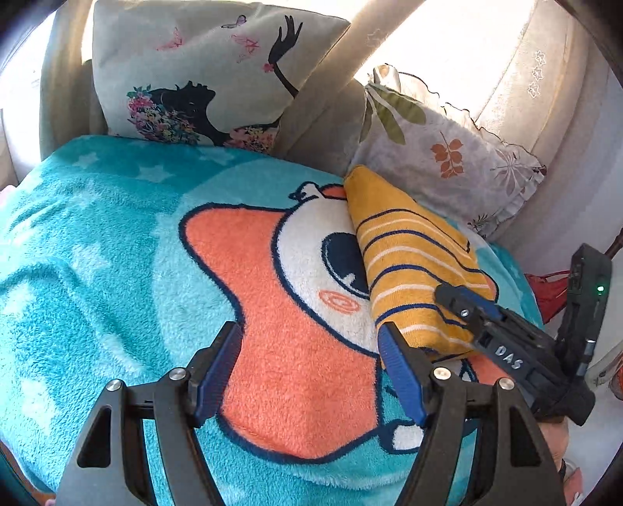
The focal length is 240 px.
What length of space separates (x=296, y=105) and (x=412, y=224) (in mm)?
279

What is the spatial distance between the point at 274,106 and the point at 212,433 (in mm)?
372

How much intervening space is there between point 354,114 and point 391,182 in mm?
144

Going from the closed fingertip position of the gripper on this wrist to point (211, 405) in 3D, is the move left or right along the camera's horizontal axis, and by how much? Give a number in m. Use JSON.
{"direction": "left", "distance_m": 0.034}

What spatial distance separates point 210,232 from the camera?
0.236 m

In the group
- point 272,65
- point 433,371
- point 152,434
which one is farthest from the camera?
point 272,65

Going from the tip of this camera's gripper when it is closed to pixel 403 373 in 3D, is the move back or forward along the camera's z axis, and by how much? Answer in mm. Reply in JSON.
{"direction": "back", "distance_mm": 53}

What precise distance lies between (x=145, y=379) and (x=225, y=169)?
11.29 inches

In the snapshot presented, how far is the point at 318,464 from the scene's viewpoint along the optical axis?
0.414 ft

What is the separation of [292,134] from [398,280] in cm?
33.5

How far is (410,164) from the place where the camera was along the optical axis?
36.9 cm

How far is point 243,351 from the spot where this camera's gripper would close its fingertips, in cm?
7.6

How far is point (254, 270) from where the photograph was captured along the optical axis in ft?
0.743

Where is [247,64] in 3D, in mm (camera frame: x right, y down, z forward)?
(-74, -236, 208)

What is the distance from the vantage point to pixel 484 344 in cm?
11.9

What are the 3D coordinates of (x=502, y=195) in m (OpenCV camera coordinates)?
(0.429, -0.147, 0.392)

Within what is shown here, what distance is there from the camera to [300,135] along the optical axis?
0.400 meters

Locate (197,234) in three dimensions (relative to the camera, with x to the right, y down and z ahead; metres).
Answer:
(-0.117, -0.028, 0.230)

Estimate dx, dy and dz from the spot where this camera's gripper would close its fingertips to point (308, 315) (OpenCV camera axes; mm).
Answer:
(-1, 14, 82)

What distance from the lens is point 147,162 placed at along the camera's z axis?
0.272 m

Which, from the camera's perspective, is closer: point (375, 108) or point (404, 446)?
point (404, 446)

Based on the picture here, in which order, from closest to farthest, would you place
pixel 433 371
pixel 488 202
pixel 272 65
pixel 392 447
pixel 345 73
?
pixel 433 371
pixel 392 447
pixel 272 65
pixel 345 73
pixel 488 202

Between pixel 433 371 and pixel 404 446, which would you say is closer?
pixel 433 371

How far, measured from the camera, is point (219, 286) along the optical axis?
0.202m

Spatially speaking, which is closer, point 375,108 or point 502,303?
point 375,108

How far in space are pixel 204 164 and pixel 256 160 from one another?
85 millimetres

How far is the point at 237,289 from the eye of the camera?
0.207 m
